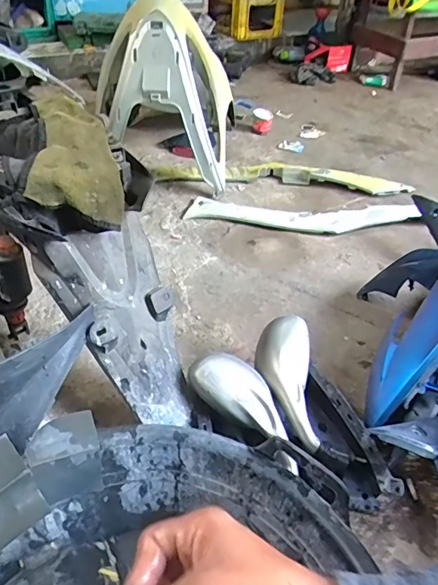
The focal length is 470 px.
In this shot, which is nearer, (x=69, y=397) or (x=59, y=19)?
(x=69, y=397)

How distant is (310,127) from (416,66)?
2.875 ft

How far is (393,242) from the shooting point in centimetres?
122.9

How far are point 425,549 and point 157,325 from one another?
518 mm

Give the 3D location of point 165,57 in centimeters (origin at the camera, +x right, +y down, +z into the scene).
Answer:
(-13.8, -60.1, 119.4)

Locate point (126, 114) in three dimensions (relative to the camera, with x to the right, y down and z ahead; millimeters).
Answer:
(-244, -468, 1227)

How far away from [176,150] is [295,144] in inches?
16.78

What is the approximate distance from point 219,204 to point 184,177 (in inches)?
6.84

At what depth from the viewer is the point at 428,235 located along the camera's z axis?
45.48 inches

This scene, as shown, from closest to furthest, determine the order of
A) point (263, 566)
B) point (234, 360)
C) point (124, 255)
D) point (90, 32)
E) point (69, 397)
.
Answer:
point (263, 566)
point (124, 255)
point (234, 360)
point (69, 397)
point (90, 32)

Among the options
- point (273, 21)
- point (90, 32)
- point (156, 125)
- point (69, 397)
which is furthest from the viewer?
point (273, 21)

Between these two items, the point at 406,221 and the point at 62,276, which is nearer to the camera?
the point at 62,276

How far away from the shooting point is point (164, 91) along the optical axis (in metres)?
1.214

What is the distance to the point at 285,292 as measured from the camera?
1.084 meters

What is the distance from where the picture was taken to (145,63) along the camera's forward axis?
1.192 m

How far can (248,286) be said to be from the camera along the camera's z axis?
110.0 centimetres

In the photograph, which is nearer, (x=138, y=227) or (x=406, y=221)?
(x=138, y=227)

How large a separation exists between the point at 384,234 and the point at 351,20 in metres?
1.455

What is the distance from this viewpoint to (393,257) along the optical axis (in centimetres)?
120.5

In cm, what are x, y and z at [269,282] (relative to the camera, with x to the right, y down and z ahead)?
(12.1, -2.4, 110.7)

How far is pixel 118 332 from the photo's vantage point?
696mm

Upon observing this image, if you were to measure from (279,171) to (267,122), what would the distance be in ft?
1.099

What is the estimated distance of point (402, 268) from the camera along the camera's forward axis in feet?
3.321
